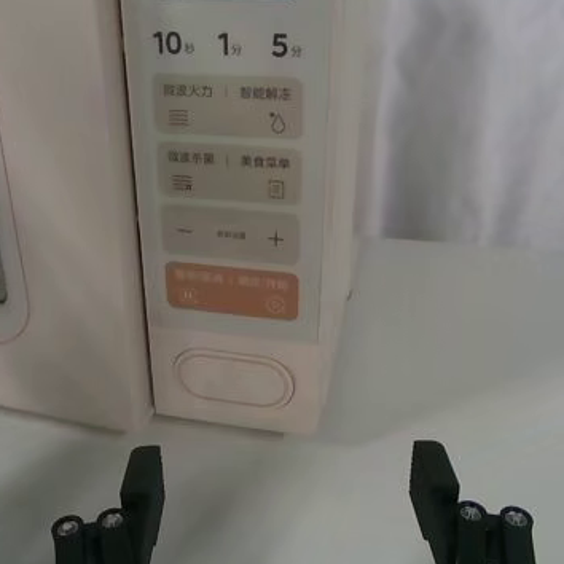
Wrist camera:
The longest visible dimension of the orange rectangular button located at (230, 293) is 6 cm.
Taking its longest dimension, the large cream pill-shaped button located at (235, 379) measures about 6 cm.
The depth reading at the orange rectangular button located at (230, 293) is 27 cm.
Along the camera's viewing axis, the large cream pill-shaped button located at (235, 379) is 29 cm out.
